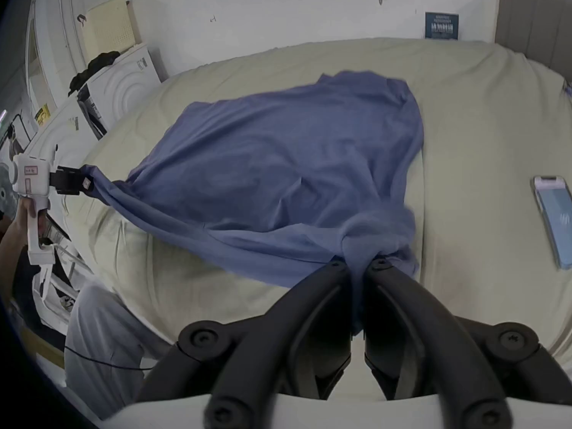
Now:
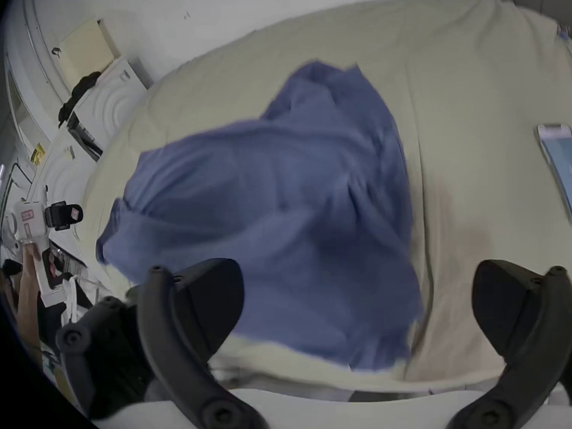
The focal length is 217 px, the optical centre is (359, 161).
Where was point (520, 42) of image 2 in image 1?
[526, 96]
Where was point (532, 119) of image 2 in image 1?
[529, 170]
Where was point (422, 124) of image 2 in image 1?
[429, 166]
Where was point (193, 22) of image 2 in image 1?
[218, 26]
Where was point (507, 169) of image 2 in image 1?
[501, 214]
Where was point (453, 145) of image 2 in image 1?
[455, 188]
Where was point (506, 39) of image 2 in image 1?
[514, 93]
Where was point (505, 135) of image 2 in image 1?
[503, 183]
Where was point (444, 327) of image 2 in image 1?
hidden
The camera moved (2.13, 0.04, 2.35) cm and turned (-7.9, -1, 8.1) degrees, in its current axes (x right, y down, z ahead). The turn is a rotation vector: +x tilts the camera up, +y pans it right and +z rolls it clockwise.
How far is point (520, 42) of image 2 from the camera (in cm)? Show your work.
In image 1: (526, 96)
Lens distortion: too large to triangulate
Depth by eye ~ 36.8 cm
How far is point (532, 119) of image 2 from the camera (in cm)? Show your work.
In image 1: (529, 170)
Lens distortion: too large to triangulate
Depth by eye ~ 24.9 cm
